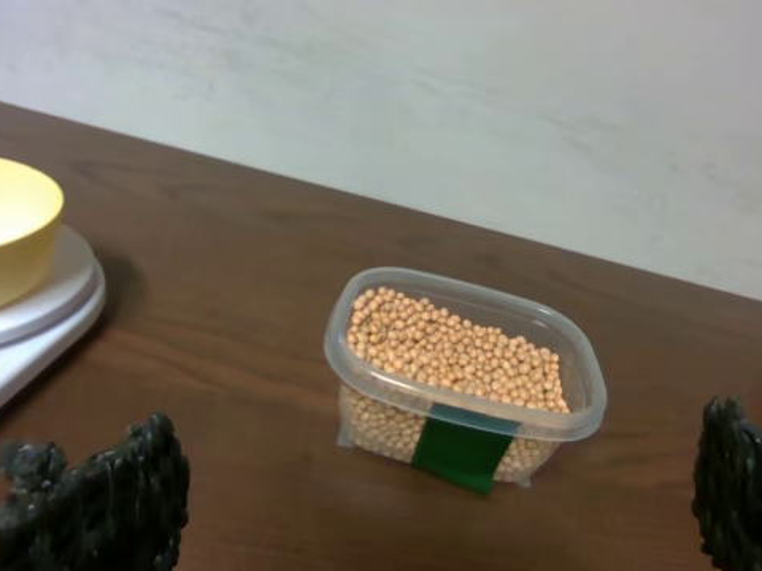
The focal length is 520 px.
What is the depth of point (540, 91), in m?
0.556
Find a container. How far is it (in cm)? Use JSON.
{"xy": [377, 390], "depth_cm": 25.1}
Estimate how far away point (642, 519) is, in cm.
30.3
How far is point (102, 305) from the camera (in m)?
0.326
